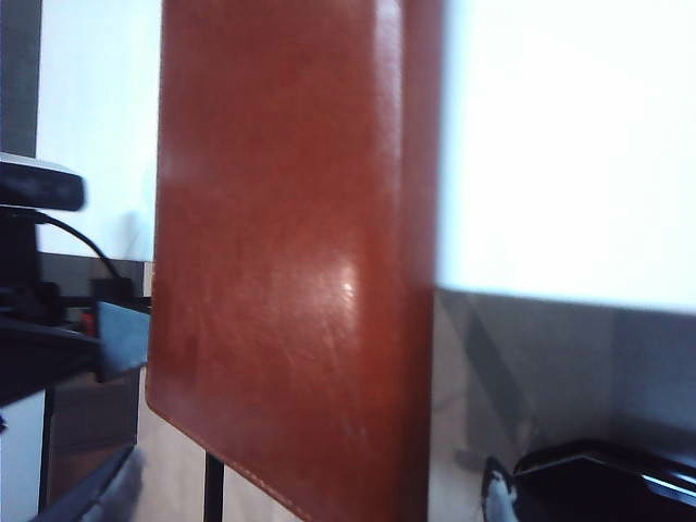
the red book at (284, 250) side relative to gripper (left/right): left
remaining TCP advance to the red book at (284, 250) (centimeters): 6
